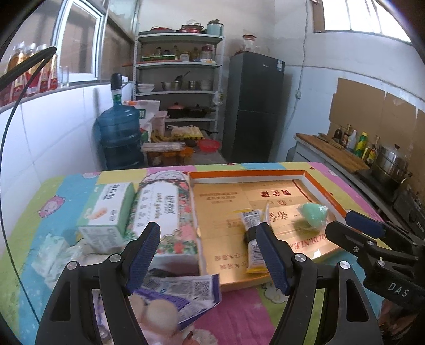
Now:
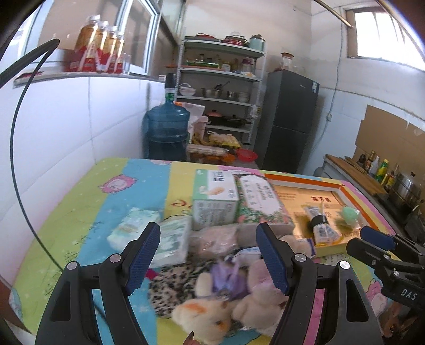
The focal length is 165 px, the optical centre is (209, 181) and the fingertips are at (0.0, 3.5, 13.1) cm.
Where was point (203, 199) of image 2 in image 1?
[84, 225]
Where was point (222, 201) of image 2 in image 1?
[101, 227]
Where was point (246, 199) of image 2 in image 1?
[135, 220]
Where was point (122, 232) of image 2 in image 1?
[38, 260]
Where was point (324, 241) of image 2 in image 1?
[258, 266]
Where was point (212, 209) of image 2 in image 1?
[98, 235]
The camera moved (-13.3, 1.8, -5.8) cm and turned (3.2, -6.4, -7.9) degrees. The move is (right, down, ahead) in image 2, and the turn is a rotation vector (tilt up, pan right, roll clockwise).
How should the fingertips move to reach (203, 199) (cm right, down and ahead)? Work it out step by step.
Same point in image 1: (84, 225)
Lens distortion: too large to triangulate
Depth by eye ≈ 22.3 cm
Right of the camera = (x - centre x) × depth / focal length = (203 - 209) × 22.3 / 165 = -0.8 cm
Down from the camera = (y - centre y) × depth / focal length = (199 - 181) × 22.3 / 165 = 2.4 cm
From the fingertips = (right, down, depth) - fingertips = (-0.8, 2.4, 22.3) - (0.0, 3.5, 13.1) = (-0.8, -1.1, 9.2) cm
Between the fingers? no
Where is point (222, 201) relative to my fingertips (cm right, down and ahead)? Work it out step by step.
Same point in image 1: (101, 227)
Lens distortion: too large to triangulate
Depth by eye ≈ 22.5 cm
Right of the camera = (x - centre x) × depth / focal length = (222 - 209) × 22.5 / 165 = 1.8 cm
Down from the camera = (y - centre y) × depth / focal length = (201 - 181) × 22.5 / 165 = 2.7 cm
From the fingertips = (right, down, depth) - fingertips = (1.8, 2.7, 22.5) - (0.0, 3.5, 13.1) = (1.8, -0.8, 9.4) cm
Between the fingers? no
